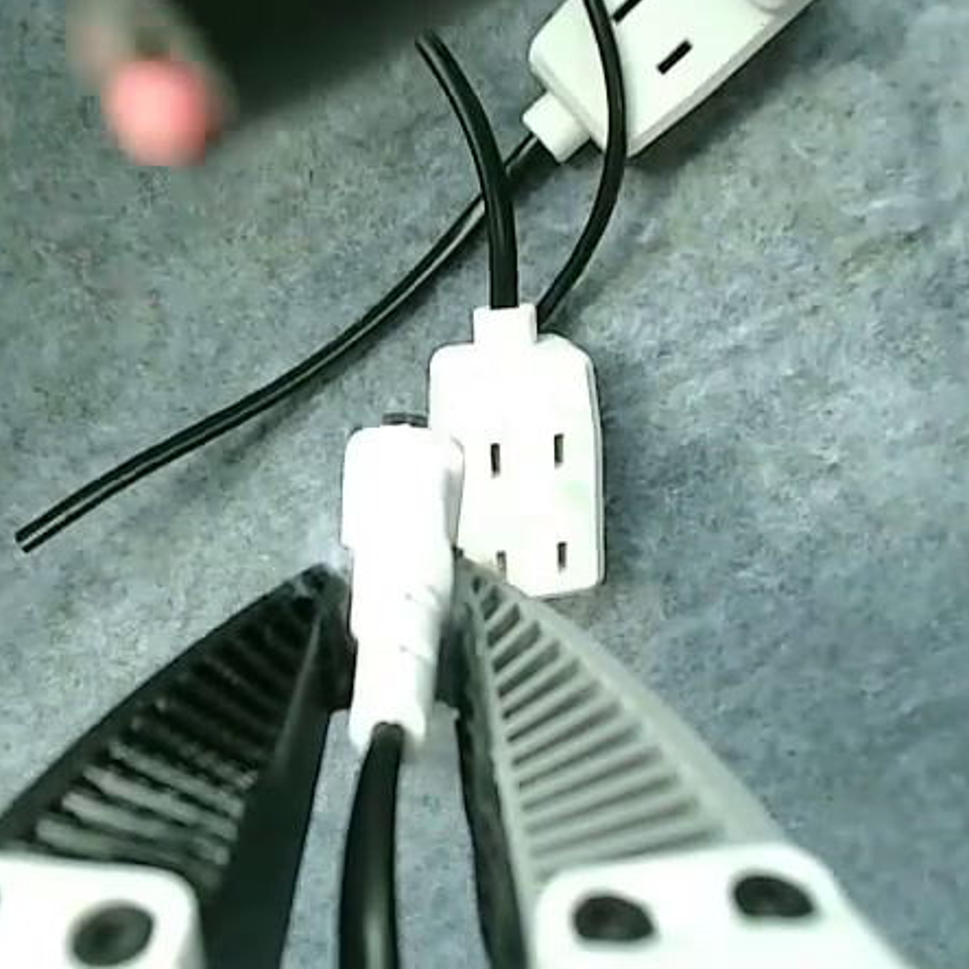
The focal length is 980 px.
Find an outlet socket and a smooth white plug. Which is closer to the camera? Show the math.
Outlet socket: pixel (524, 470), depth ~ 18.6 cm
Smooth white plug: pixel (398, 544), depth ~ 12.6 cm
Comparison: 12.6 < 18.6
Closer: smooth white plug
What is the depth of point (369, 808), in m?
0.101
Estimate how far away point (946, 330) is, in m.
0.192
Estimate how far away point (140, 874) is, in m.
0.075
